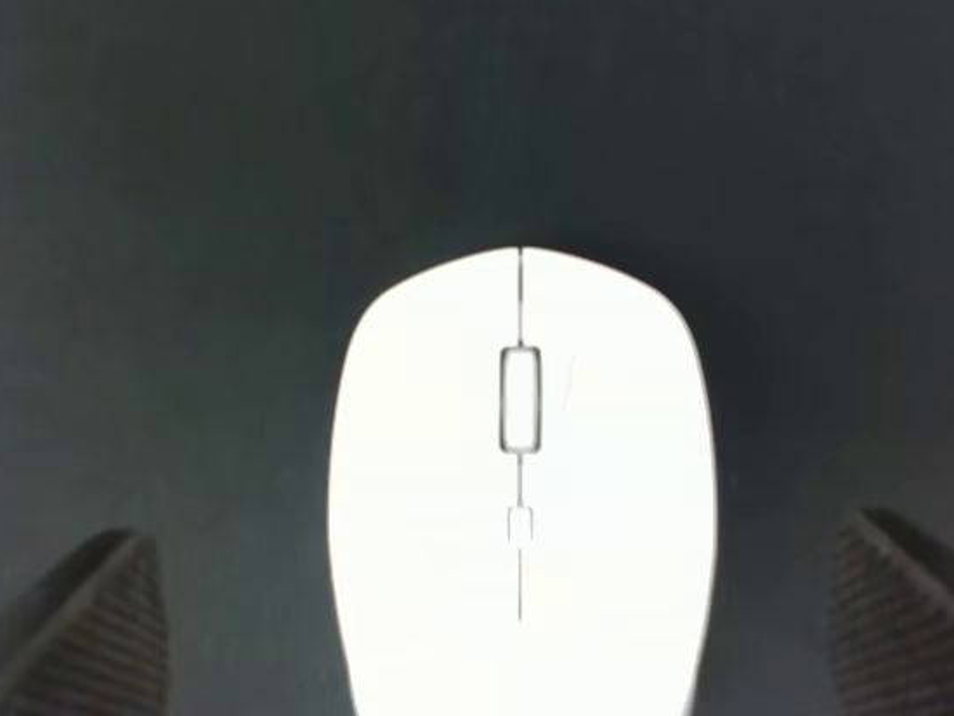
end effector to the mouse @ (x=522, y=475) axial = 3.6cm
